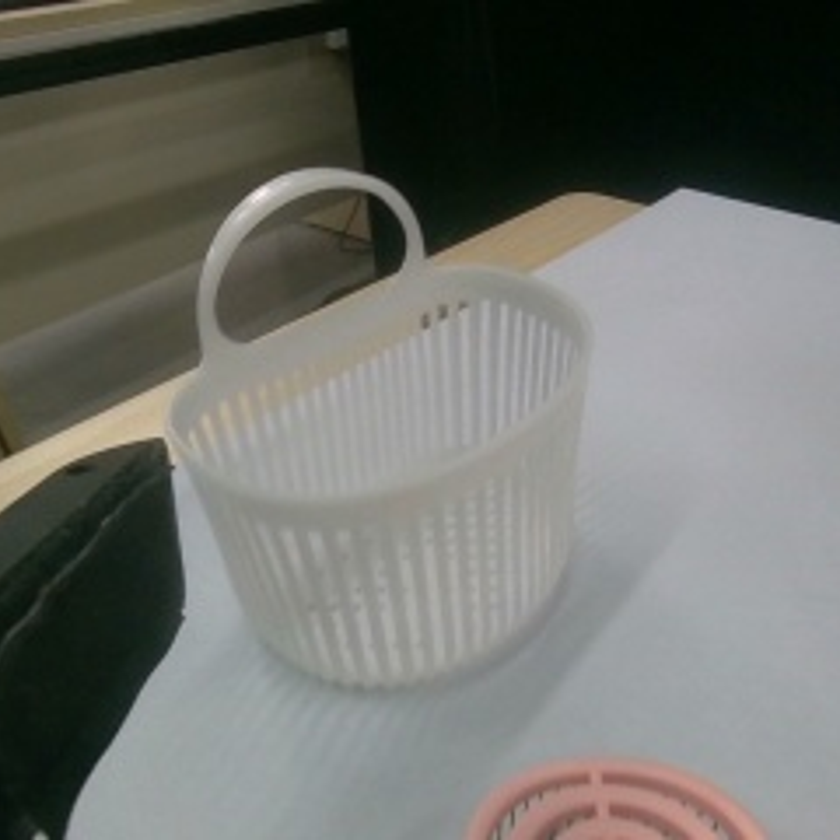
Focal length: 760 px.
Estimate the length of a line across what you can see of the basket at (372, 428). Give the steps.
Real span ≈ 15.2 cm
Edge pixels: (327, 676), (423, 238)
Span in pixels = √((423 - 327)² + (676 - 238)²) = 448 px
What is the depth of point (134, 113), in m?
1.328
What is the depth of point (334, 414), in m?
0.277
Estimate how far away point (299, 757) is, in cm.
22.7
